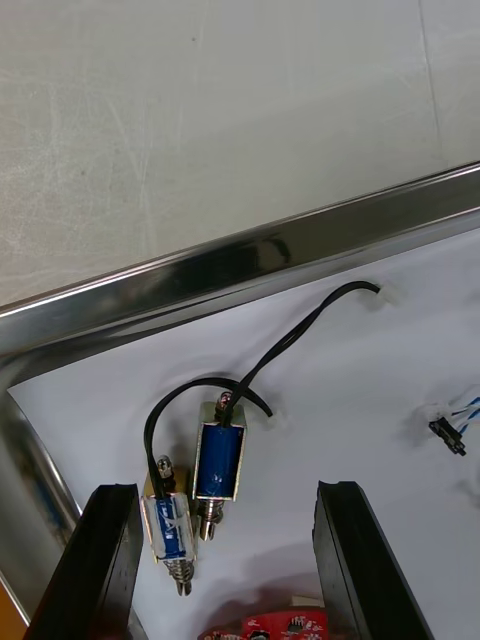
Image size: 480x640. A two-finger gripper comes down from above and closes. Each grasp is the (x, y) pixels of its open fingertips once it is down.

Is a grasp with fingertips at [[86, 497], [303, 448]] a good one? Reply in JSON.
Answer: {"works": true}

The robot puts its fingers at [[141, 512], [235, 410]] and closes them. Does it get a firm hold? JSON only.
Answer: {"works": false, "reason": "too_narrow"}

